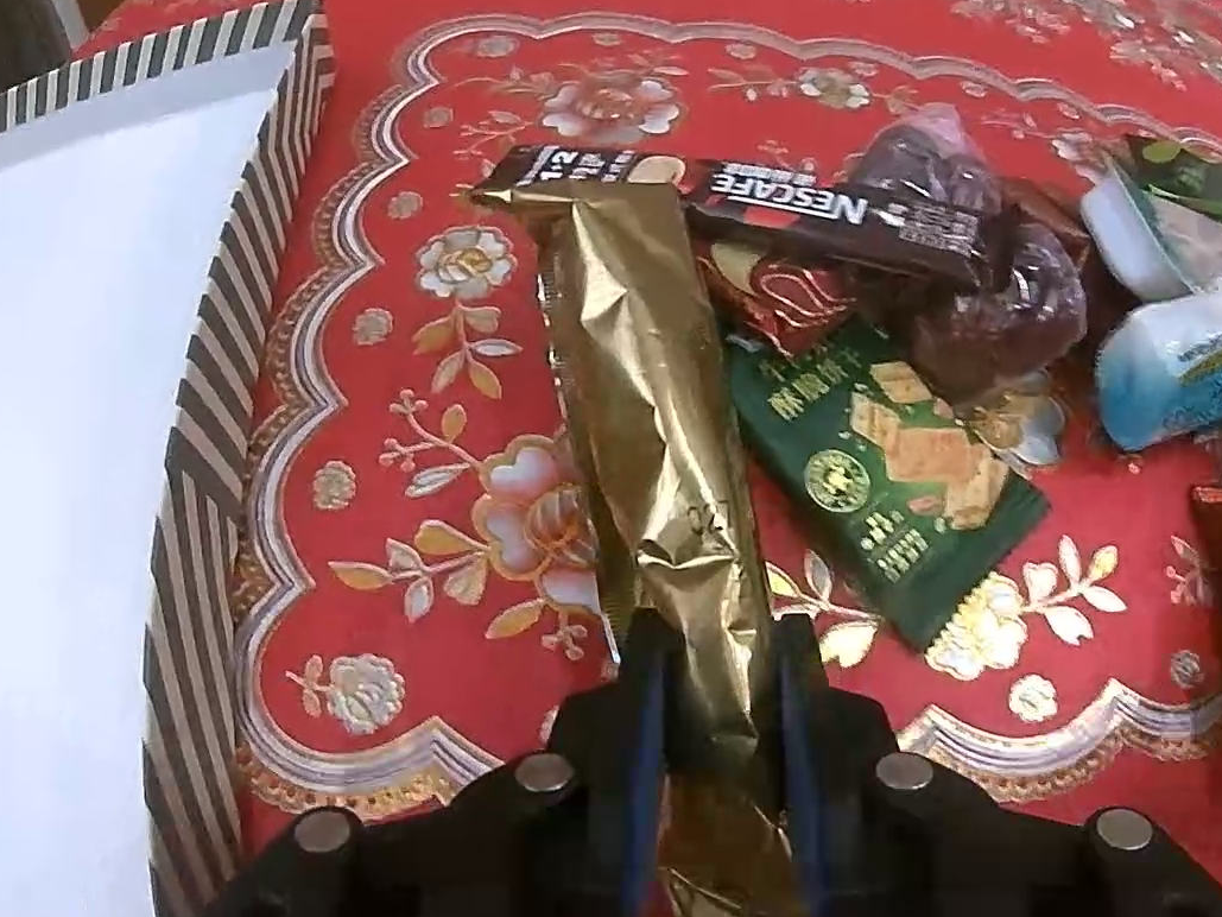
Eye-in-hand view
### To shift a zoomed-in viewing window from the long gold foil packet at pixel (662, 389) over to the green cracker packet at pixel (887, 484), would the window move right or left?
Right

### Would rotating the camera to the right push the Nescafe stick at pixel (816, 210) further from the centre of view?
No

### Which direction word would mislead someone about where the long gold foil packet at pixel (662, 389) is relative to the green cracker packet at pixel (887, 484), right or left?
Right

